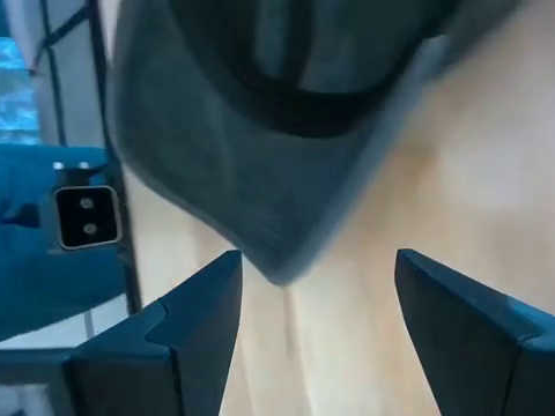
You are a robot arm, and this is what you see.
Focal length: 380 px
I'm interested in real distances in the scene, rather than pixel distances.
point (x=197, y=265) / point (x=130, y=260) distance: 3 in
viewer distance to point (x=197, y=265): 10 in
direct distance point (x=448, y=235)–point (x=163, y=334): 6 in
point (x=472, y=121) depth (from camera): 6 in
